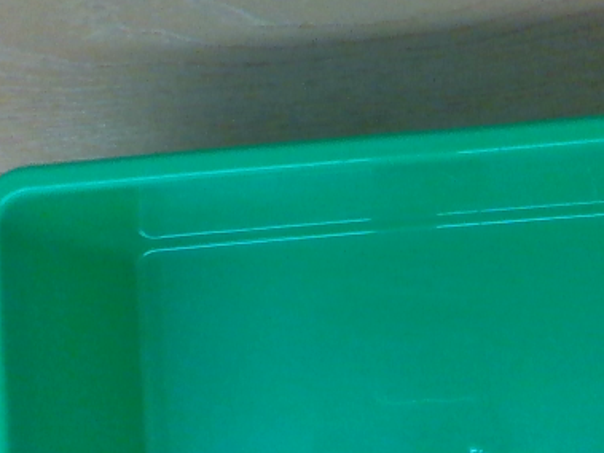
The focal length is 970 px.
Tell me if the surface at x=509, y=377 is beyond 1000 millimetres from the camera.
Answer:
No
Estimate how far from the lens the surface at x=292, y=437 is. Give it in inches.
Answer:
19.7 inches
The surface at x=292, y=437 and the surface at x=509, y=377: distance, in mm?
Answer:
115 millimetres
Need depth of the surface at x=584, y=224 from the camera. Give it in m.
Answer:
0.489 metres
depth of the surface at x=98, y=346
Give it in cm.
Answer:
46.1 centimetres
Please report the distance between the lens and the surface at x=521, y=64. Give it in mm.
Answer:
497 millimetres
